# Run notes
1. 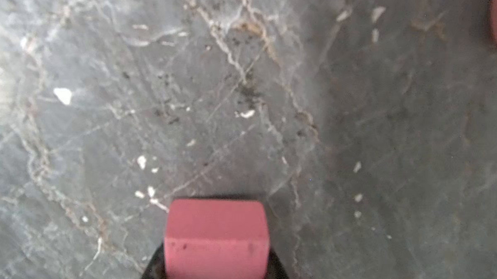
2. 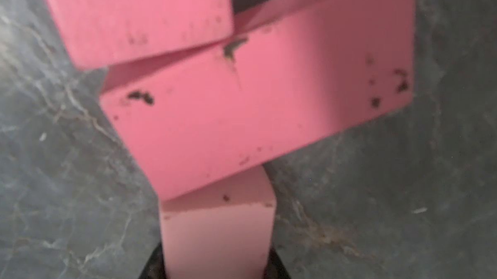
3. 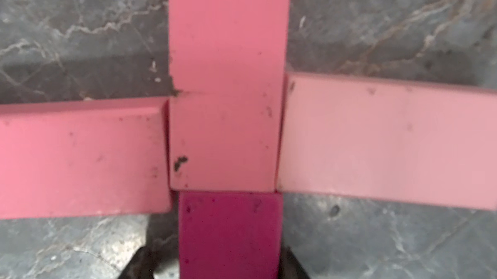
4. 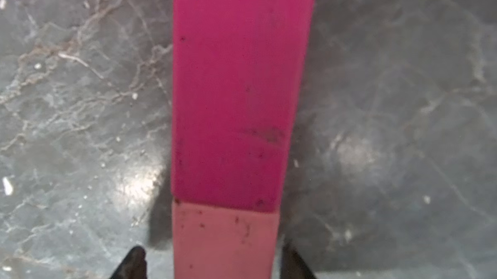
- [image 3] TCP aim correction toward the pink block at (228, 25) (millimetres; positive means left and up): (-2, 73)
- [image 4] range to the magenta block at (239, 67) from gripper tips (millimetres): 67
